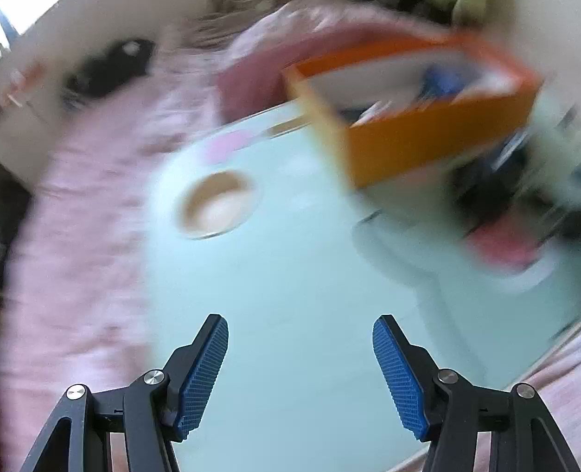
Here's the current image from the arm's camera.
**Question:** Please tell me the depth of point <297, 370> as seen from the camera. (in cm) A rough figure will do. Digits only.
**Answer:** 17

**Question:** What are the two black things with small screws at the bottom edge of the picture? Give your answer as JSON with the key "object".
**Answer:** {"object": "gripper fingers"}

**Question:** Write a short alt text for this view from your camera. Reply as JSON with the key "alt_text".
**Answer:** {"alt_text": "Two black gripper fingers above a pale table with an orange open box and blurry small items, beside a pink patterned surface"}

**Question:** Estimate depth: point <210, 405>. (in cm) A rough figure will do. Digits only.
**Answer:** 16

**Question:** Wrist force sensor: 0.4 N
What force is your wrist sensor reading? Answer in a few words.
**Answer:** 0.4 N

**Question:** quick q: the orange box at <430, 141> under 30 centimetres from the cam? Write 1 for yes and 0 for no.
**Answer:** 1

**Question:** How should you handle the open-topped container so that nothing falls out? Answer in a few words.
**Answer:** Keep it upright and level.

